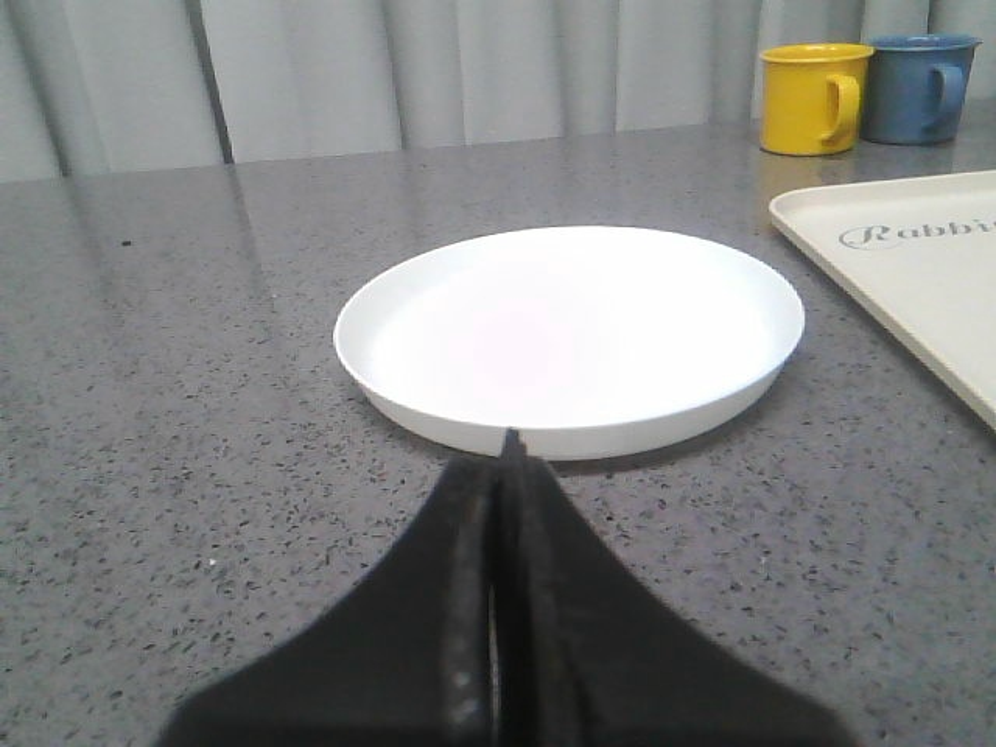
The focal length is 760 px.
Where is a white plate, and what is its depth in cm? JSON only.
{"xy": [603, 341], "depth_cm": 32.3}
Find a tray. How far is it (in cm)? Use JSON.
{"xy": [908, 245], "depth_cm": 38.8}
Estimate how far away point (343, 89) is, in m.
0.669
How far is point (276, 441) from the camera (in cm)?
27.8
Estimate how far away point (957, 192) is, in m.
0.443
